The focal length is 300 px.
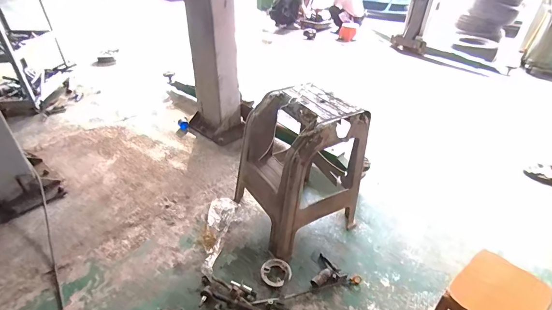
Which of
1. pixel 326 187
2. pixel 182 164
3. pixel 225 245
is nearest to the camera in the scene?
pixel 225 245

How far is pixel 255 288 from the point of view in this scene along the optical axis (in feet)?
3.929

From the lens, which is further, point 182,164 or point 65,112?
point 65,112

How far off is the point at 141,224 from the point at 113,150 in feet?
2.262

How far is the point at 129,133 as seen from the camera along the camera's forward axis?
6.862 ft

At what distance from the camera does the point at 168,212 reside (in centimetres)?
150.9

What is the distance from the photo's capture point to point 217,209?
1536mm

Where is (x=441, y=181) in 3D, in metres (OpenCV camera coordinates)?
(1.092, 0.174, 2.008)

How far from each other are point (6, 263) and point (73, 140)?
0.953 m

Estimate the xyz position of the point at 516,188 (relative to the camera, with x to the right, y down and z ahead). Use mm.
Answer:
(1624, 227, 2056)

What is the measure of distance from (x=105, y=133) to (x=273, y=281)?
164.3 centimetres

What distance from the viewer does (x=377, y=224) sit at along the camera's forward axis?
152.9 centimetres

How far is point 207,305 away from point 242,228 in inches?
15.55

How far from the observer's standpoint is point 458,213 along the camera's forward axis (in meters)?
1.721

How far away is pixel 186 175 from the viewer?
177.4cm

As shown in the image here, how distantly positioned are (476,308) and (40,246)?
165.9 cm

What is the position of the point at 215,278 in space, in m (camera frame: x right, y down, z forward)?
(-0.243, 0.496, 1.218)

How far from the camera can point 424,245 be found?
1.455m

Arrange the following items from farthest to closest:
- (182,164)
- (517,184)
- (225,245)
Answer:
(517,184)
(182,164)
(225,245)

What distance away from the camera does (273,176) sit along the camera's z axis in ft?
4.108

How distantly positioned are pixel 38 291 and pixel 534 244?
90.74 inches

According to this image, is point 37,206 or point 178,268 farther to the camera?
point 37,206

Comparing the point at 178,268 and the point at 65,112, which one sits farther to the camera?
the point at 65,112
